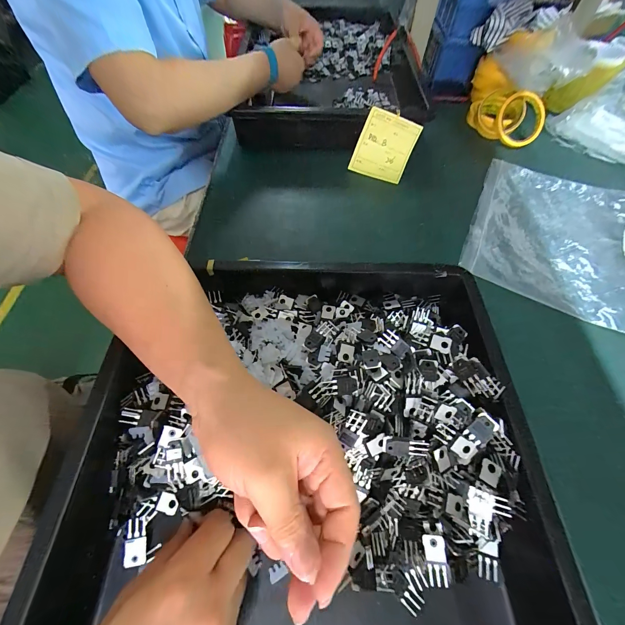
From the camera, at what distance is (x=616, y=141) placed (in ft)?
1.921

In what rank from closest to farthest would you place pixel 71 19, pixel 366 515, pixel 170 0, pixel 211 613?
pixel 211 613, pixel 366 515, pixel 71 19, pixel 170 0

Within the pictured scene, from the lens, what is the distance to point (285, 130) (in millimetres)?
517

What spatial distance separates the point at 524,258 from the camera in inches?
16.99

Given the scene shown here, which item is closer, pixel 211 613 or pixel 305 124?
pixel 211 613

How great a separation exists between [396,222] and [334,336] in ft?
1.227

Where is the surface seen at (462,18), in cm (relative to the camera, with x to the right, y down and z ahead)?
(34.7, -67.7, 65.9)

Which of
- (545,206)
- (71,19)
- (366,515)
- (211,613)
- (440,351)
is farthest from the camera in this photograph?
(545,206)

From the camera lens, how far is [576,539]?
0.878 ft

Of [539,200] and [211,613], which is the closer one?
[211,613]

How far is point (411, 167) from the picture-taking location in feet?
1.710

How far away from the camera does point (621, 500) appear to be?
0.933 ft

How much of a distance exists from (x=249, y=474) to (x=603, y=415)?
0.404 m

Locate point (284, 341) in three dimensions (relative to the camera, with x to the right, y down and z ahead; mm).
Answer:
(-30, 30, 300)

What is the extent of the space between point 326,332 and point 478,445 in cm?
16.0

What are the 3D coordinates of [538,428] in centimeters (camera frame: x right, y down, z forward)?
(24.7, 12.7, 31.3)

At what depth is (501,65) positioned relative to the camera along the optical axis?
62.6 centimetres

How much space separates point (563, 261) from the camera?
1.417 feet

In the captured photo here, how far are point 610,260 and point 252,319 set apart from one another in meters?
0.533

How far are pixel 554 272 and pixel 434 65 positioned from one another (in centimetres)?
68.8

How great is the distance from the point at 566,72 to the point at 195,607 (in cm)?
92.6

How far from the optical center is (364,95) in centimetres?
56.5

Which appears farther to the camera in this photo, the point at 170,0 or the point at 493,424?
the point at 170,0
